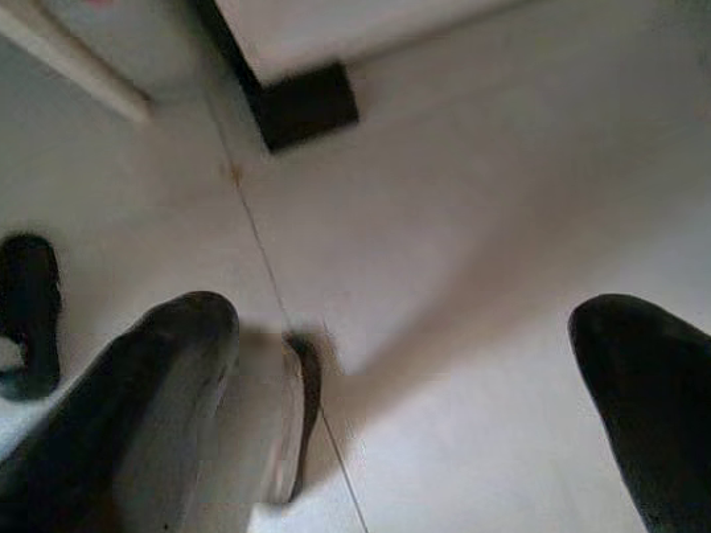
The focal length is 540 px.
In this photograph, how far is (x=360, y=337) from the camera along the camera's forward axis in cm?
61.4

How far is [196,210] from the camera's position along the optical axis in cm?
60.9

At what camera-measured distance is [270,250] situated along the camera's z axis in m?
0.61

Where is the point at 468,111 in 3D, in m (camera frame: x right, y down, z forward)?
(0.130, -0.177, 0.608)

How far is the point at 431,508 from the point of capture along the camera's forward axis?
24.43 inches

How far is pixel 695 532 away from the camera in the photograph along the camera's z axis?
0.225ft

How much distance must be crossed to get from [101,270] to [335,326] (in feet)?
0.90

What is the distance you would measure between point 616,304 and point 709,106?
68.2 centimetres

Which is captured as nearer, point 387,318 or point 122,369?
point 122,369

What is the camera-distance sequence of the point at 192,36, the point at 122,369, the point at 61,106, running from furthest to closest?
the point at 61,106 > the point at 192,36 > the point at 122,369

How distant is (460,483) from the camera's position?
0.62 m

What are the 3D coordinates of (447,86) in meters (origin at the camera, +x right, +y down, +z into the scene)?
(0.105, -0.205, 0.605)

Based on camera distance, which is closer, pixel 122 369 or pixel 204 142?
pixel 122 369

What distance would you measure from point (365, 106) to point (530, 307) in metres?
0.30

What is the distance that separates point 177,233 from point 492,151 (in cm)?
37.2

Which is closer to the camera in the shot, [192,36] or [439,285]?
[192,36]

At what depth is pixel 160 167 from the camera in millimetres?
606

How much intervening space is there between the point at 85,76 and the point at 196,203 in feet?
0.55

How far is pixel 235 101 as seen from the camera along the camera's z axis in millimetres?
600

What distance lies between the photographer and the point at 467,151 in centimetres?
61.0

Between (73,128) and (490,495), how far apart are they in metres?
0.64

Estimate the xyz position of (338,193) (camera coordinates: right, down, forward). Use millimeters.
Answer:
(-19, -82, 609)

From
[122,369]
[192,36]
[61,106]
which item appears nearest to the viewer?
[122,369]
